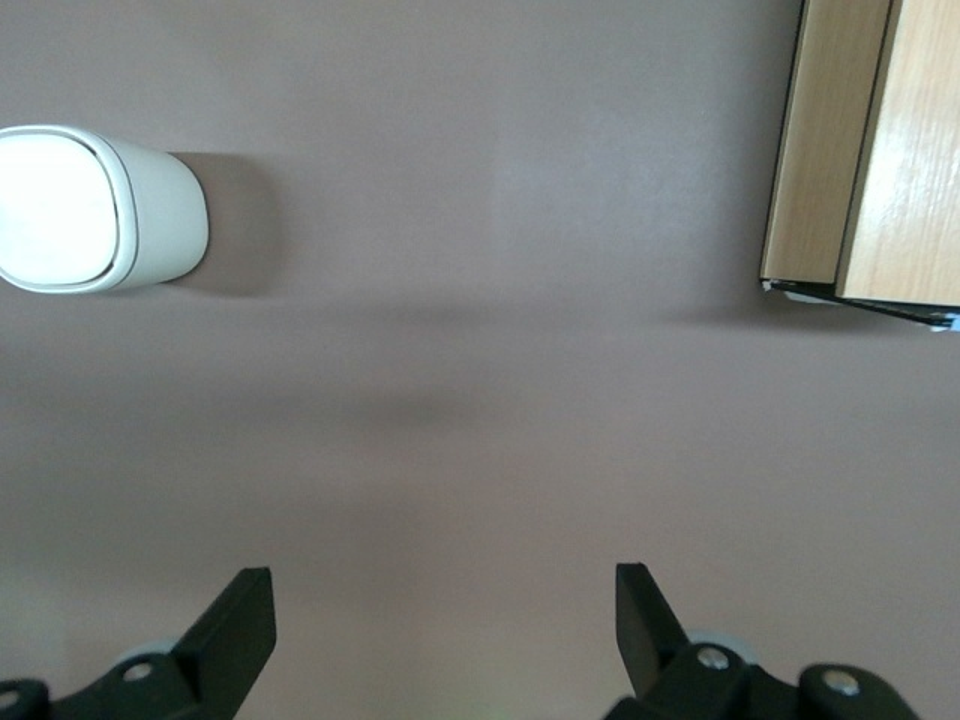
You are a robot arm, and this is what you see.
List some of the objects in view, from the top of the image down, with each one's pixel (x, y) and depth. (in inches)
light wooden cabinet: [866, 200]; 14.7 in
white trash can: [81, 210]; 17.4 in

